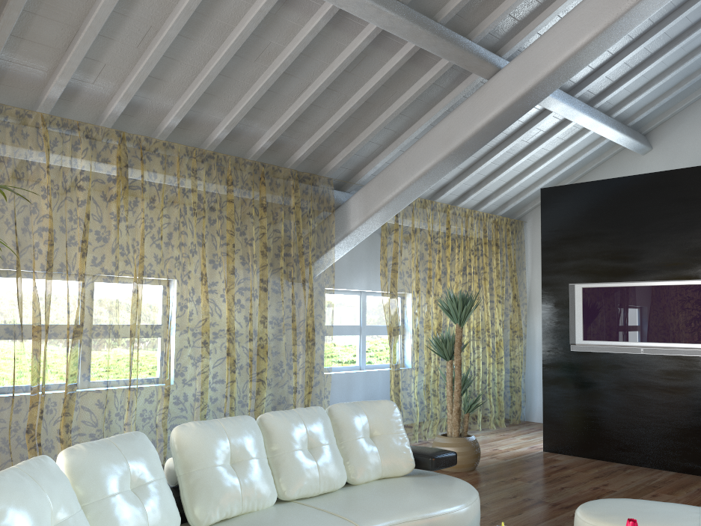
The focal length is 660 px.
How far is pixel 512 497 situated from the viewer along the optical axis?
187 inches

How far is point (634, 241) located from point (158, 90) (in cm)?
424

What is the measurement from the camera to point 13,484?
2003 mm

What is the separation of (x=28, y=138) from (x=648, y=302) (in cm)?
826

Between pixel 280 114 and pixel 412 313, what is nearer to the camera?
pixel 280 114

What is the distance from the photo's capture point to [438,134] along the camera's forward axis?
18.4 ft

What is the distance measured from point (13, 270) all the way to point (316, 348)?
480cm

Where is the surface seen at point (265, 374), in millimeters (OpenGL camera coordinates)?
(-1686, -2206, -13140)

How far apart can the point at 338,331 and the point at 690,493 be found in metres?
3.87

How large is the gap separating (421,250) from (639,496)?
9.10m

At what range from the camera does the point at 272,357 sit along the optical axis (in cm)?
1064

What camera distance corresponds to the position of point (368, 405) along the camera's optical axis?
375 cm

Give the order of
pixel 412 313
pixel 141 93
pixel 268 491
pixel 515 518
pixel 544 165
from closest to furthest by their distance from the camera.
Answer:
pixel 268 491 → pixel 515 518 → pixel 141 93 → pixel 544 165 → pixel 412 313

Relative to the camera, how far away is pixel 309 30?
4506mm

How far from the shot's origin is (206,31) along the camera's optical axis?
432cm

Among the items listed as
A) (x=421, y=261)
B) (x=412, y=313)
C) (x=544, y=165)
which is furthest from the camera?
(x=421, y=261)

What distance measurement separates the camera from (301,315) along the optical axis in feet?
35.3

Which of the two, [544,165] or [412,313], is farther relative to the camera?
[412,313]

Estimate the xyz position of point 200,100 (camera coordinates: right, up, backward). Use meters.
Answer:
(-1.09, 1.19, -4.88)

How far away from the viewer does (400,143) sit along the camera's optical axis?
6138mm

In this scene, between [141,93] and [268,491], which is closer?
[268,491]

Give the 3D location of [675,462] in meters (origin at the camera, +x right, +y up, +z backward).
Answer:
(2.77, -1.69, -5.58)

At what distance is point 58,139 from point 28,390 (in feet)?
11.5
